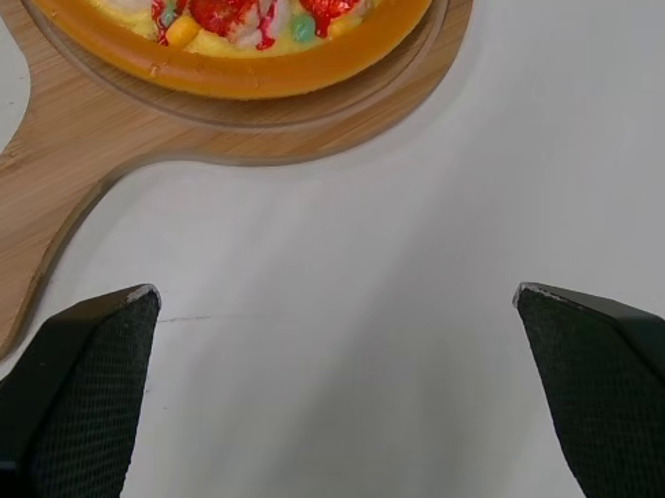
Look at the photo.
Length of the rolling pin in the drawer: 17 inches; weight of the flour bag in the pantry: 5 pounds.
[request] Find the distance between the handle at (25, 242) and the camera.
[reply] It's about 161 millimeters away.
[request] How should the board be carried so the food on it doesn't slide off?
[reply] Keep it level
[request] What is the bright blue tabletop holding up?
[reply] The tabletop is white, not blue; it holds a board with a pizza-like item
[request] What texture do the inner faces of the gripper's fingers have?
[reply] A fine grid of small bumps
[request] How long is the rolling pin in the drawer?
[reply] The rolling pin is 17 inches long.
